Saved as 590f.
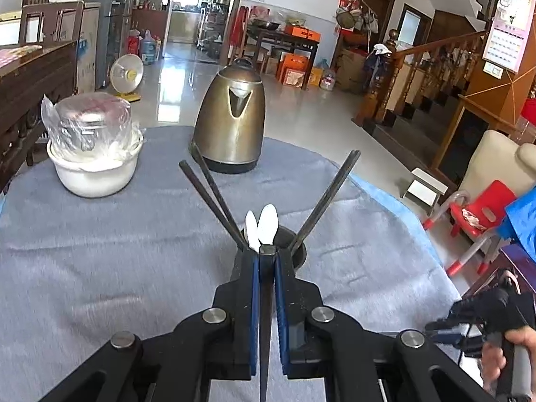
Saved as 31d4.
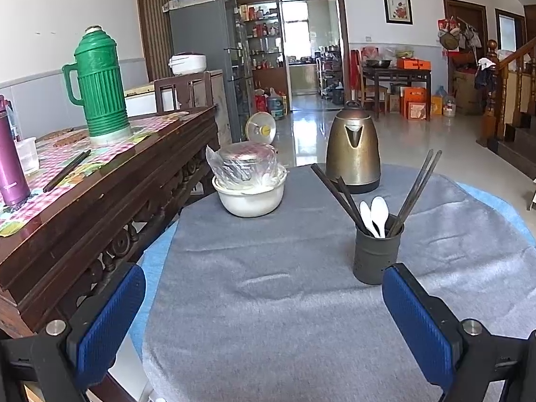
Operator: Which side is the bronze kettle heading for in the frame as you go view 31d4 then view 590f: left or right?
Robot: left
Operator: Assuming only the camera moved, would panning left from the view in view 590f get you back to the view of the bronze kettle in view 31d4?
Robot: yes
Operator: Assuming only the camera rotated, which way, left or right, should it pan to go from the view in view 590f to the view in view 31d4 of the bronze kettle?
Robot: left
